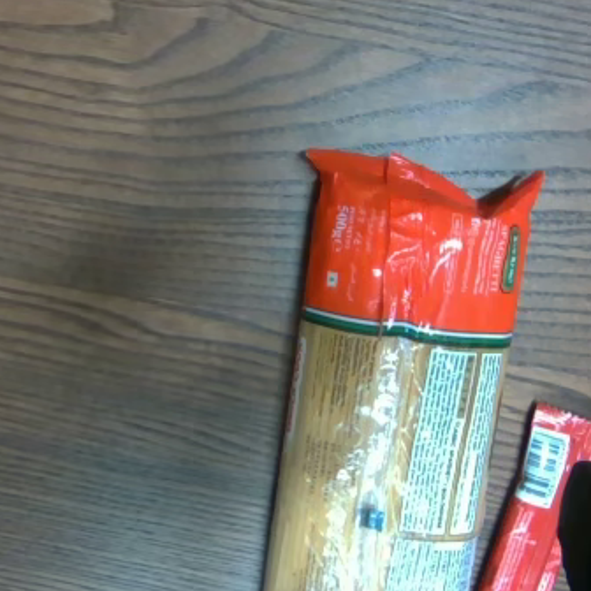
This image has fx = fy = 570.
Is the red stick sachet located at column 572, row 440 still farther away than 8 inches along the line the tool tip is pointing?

Nope

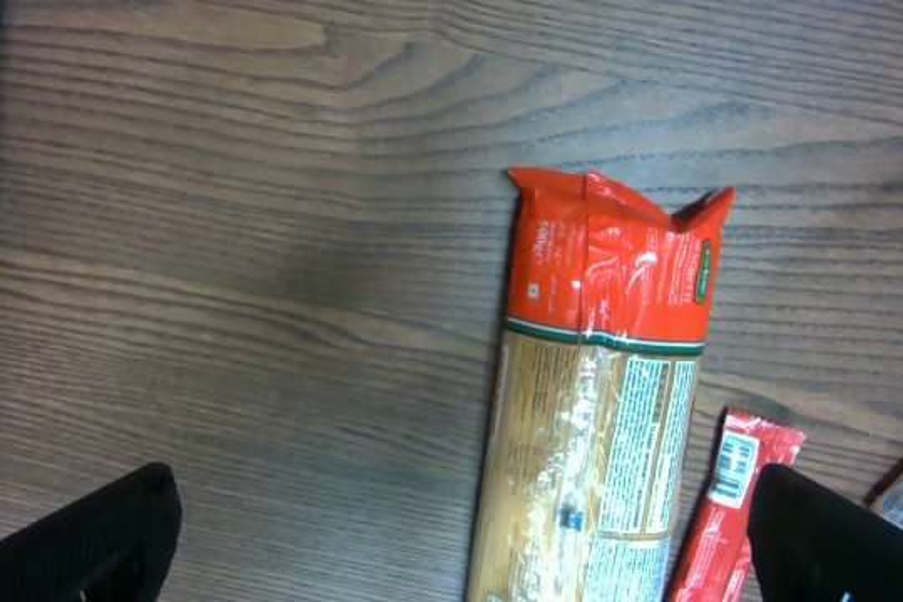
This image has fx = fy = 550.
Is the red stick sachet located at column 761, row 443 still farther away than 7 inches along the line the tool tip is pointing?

Nope

